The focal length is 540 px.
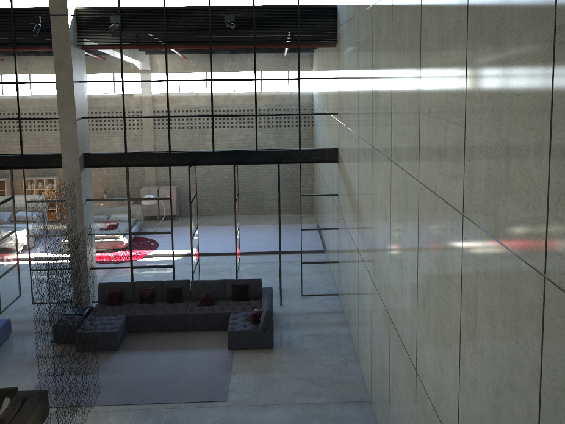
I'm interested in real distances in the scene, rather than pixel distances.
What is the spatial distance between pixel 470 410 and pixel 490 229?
5.64ft

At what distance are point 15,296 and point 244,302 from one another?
618 centimetres

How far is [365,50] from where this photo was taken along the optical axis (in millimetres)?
9005

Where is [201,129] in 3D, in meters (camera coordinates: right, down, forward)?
(-2.02, -2.04, 13.18)

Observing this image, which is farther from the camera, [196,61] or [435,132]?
[196,61]

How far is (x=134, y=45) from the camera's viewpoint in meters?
12.6

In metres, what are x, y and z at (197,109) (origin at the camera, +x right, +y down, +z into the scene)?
(-2.10, -2.52, 13.04)

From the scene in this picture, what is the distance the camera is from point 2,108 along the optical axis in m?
12.9

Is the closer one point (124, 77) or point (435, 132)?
point (435, 132)

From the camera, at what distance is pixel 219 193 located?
21683 mm

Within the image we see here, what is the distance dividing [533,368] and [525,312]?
1.12 ft

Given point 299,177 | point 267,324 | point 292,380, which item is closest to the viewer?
point 292,380

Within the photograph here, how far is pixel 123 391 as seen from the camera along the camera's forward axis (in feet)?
34.4

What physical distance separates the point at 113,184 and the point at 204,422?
638 centimetres

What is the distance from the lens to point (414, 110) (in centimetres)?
605

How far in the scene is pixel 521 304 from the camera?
3695 mm

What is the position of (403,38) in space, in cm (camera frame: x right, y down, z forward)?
(150, -214, 636)

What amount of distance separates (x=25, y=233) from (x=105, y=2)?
8.91 meters

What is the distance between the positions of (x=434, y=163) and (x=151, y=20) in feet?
30.9

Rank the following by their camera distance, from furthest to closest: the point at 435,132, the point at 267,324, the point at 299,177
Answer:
the point at 299,177 > the point at 267,324 > the point at 435,132

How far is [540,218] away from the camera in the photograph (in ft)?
10.9

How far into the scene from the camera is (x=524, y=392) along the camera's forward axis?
377cm

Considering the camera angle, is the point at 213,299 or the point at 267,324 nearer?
the point at 267,324
